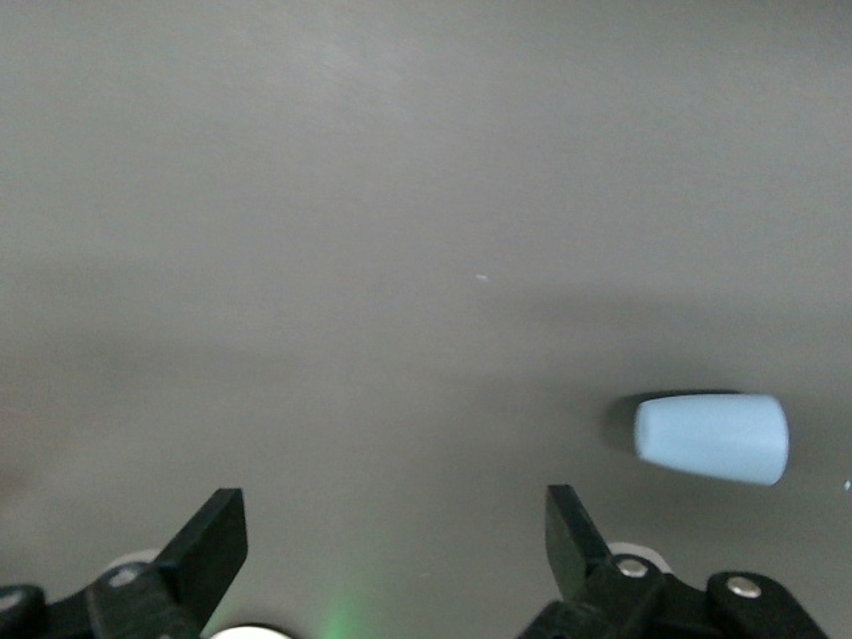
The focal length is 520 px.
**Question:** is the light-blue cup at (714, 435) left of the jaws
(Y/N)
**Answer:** N

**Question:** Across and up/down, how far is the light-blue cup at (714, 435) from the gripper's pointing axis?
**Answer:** right: 24.8 centimetres / down: 5.4 centimetres

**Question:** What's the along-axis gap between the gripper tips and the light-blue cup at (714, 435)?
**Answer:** ~26.2 centimetres

